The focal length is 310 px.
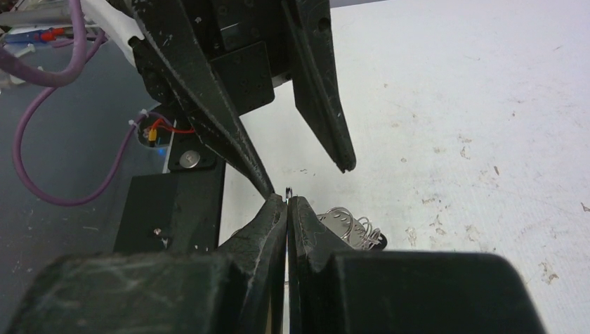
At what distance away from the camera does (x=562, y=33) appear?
1.578 ft

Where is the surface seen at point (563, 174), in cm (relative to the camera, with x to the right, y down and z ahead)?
(31.9, 0.8, 36.0)

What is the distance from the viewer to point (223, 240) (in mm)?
373

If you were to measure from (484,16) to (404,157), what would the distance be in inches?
13.33

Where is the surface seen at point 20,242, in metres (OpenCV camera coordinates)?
(-0.373, 0.103, 0.406)

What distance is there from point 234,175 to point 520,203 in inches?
13.84

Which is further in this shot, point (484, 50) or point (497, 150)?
point (484, 50)

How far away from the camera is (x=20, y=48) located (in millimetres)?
653

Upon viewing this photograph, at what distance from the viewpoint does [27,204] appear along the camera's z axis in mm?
439

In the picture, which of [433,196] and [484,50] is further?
[484,50]

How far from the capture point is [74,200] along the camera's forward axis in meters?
0.43

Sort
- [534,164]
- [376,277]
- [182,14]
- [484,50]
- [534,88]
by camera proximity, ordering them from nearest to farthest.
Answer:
[376,277], [182,14], [534,164], [534,88], [484,50]

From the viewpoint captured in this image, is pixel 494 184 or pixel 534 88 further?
pixel 534 88

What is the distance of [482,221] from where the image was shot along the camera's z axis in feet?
1.12

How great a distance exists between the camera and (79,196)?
434 mm

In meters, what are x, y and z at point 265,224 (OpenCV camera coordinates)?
(-0.010, 0.020, 0.105)

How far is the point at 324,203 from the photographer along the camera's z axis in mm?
379

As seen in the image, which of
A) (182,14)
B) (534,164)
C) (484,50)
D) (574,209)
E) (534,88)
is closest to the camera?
(182,14)

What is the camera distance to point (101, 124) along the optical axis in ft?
1.66

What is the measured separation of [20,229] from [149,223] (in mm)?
194

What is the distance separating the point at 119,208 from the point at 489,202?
0.47m

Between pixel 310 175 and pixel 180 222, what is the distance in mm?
178

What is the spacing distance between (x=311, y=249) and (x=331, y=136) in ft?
0.33
